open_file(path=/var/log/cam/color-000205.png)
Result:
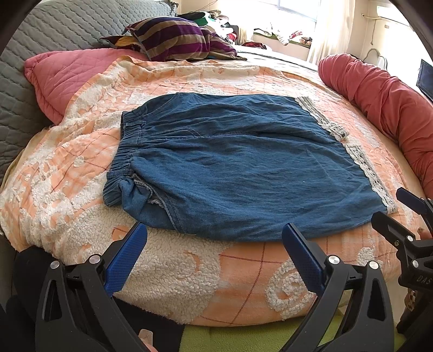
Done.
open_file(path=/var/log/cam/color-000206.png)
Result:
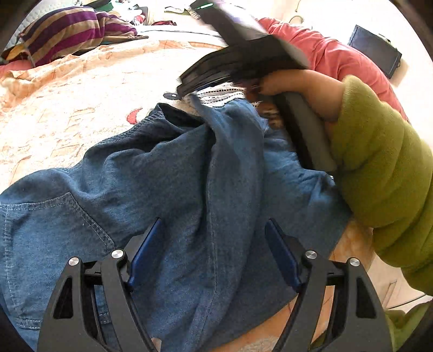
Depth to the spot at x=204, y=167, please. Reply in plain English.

Seen from the camera, the spot at x=204, y=167 lies at a depth of 130mm.

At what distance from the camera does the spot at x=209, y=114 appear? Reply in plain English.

Measured from the camera, the spot at x=209, y=114 is 157mm away.

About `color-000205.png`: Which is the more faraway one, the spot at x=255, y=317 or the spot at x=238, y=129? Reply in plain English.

Of the spot at x=255, y=317 and the spot at x=238, y=129, the one with the larger depth is the spot at x=238, y=129.

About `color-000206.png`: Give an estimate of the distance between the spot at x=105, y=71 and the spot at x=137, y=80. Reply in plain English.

distance from the spot at x=105, y=71 to the spot at x=137, y=80 is roughly 119mm

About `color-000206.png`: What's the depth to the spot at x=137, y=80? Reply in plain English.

From where the picture was taken, the spot at x=137, y=80 is about 253mm away.

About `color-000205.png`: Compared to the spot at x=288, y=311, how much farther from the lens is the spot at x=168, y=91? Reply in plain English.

The spot at x=168, y=91 is more remote from the camera than the spot at x=288, y=311 by 287mm.

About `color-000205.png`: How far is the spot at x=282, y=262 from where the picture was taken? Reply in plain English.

The spot at x=282, y=262 appears at a camera distance of 146mm.

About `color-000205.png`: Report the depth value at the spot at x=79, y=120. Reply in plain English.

In camera coordinates, the spot at x=79, y=120 has a depth of 292mm.

